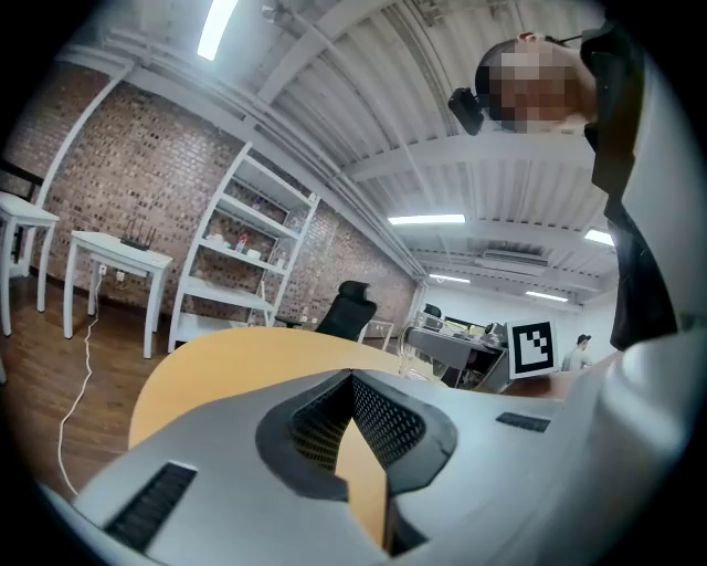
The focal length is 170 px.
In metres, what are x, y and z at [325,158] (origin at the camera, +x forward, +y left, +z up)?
(1.908, 0.394, 1.632)

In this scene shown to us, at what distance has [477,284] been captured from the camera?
4.81 meters

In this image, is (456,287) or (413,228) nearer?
(413,228)

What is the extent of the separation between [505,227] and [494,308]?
130.10 inches

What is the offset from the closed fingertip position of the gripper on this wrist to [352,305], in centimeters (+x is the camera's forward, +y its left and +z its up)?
(119.1, 2.6, -13.1)

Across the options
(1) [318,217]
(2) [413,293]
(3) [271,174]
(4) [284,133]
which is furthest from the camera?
(2) [413,293]

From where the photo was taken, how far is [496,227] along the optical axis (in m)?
2.41

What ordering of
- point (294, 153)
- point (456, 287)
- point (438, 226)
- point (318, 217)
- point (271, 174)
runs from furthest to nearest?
point (456, 287) > point (438, 226) > point (318, 217) > point (294, 153) > point (271, 174)

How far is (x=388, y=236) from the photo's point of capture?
375.6cm

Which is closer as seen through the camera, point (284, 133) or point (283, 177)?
point (284, 133)

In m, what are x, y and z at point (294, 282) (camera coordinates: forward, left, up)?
(2.573, 0.964, -0.005)

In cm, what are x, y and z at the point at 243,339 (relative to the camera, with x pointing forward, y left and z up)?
(47.4, 36.4, -18.9)

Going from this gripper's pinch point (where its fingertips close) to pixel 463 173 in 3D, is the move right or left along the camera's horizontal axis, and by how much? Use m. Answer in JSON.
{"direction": "right", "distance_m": 1.465}

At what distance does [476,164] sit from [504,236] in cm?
148.4

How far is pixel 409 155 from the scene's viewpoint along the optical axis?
148.0 cm

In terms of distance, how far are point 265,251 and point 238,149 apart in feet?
4.67

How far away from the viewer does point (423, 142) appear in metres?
1.61

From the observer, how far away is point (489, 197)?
6.528 feet

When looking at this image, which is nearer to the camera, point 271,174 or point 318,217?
point 271,174

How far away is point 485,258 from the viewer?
320.0cm

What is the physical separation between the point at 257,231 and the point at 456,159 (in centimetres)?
254.0

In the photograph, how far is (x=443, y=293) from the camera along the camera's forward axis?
5505 millimetres

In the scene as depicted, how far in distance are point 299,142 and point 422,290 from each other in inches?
218.99

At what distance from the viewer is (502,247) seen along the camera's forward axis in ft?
10.16

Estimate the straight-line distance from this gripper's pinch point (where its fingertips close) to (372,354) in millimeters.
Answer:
750

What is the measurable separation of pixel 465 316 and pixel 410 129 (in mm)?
5451

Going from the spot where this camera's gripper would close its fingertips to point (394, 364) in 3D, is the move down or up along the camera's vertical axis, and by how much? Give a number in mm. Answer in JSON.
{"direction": "down", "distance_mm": 342}
